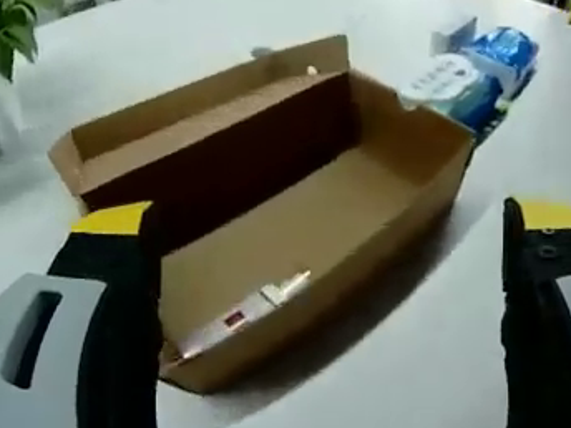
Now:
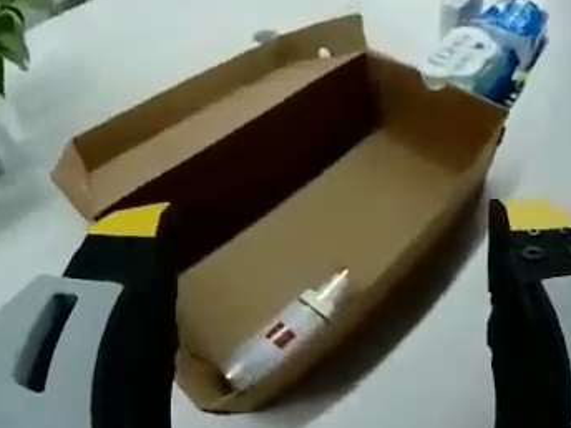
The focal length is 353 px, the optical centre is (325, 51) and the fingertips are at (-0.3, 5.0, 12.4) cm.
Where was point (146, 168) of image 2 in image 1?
[136, 160]
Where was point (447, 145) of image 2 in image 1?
[418, 164]
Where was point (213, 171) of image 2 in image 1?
[195, 171]
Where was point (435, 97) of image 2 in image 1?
[411, 117]
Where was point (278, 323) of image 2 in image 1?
[237, 312]
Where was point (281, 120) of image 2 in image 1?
[260, 129]
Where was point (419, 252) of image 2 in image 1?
[376, 260]
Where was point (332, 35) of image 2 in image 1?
[320, 54]
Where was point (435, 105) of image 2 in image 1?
[412, 126]
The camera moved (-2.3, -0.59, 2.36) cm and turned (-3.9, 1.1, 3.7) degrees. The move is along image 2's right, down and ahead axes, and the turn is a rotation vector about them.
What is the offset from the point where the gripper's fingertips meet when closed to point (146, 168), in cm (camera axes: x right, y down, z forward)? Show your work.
In image 1: (136, 160)
Lens distortion: too large to triangulate
Estimated depth ≈ 24.3 cm
Right of the camera ≈ -14.2 cm
Down from the camera ≈ 9.3 cm
Offset = (right, down, depth) - fingertips = (-14.2, 9.3, 24.3) - (-0.3, 5.0, 12.4) = (-13.9, 4.3, 11.9) cm
Between the fingers? no
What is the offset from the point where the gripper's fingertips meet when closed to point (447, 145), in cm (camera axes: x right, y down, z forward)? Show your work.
In image 1: (418, 164)
Lens distortion: small
With the camera's turn undone = (418, 164) rotated by (3.9, -1.1, -3.7) degrees = (415, 132)
Parallax in x = 415 - 447 = -32 px
Pixels from centre = 415 - 325 = 90 px
Depth = (focal length * move right - pixels from centre * move ahead) / parallax = (353 * (-2.3) - 90 * 2.36) / (-32) = (-811.9 - 212.4) / (-32) = -1024.3 / (-32) = 32.0 cm
Right of the camera ≈ 11.9 cm
Down from the camera ≈ 9.1 cm
Offset = (right, down, depth) - fingertips = (11.9, 9.1, 32.0) - (-0.3, 5.0, 12.4) = (12.2, 4.1, 19.6) cm
Between the fingers? no
